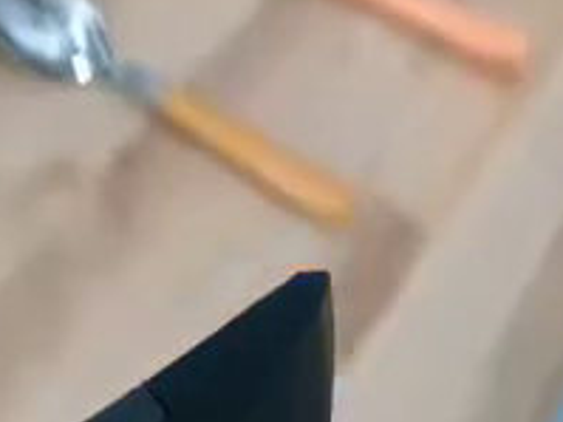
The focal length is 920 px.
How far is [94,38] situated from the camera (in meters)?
0.428

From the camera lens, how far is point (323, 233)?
1.307 ft

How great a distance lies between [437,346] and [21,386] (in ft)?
0.533

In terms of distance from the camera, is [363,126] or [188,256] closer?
[188,256]

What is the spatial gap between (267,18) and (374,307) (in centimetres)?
15.3

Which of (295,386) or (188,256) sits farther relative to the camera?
(188,256)

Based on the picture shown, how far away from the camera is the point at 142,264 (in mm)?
391

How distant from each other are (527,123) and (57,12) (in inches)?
8.70

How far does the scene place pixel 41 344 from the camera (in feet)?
1.236

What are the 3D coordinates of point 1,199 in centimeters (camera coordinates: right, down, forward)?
(-11.5, -0.5, 40.2)

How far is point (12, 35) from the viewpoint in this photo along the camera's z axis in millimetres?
414

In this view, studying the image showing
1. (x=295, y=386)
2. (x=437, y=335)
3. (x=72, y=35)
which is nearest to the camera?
(x=295, y=386)

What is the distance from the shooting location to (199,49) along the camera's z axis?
437 mm

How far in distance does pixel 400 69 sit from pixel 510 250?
104 millimetres

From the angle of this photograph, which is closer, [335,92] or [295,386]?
[295,386]

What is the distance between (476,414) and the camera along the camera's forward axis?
367 mm

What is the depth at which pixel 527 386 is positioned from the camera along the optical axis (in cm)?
37.1

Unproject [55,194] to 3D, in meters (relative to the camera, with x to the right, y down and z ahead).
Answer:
(-0.094, -0.008, 0.404)

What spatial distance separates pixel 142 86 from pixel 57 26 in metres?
0.045

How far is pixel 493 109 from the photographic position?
42.7 centimetres

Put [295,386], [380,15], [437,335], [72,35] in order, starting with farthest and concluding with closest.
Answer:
[380,15] → [72,35] → [437,335] → [295,386]

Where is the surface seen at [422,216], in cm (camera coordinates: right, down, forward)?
(6.3, 0.2, 40.3)

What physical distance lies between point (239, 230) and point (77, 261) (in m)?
0.066
